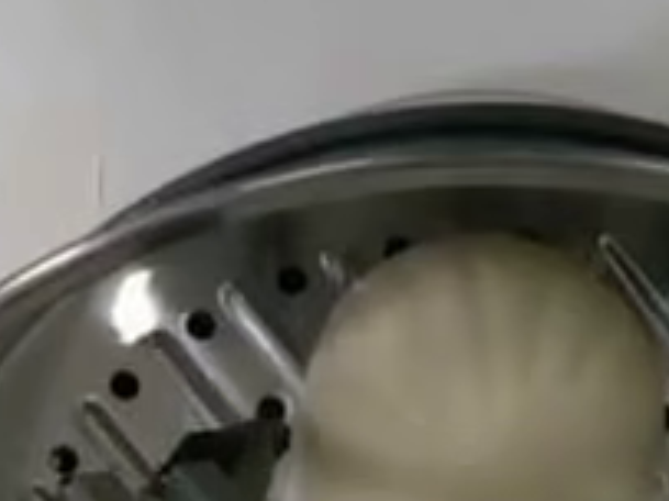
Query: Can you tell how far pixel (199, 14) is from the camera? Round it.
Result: Close to 38cm.
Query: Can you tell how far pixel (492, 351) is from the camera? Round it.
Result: Close to 23cm.
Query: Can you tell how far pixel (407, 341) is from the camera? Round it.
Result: Close to 23cm.
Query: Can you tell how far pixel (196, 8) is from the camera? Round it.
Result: Close to 38cm.
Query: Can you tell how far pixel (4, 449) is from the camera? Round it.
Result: Close to 26cm.
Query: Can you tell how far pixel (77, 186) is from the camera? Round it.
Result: Close to 40cm.
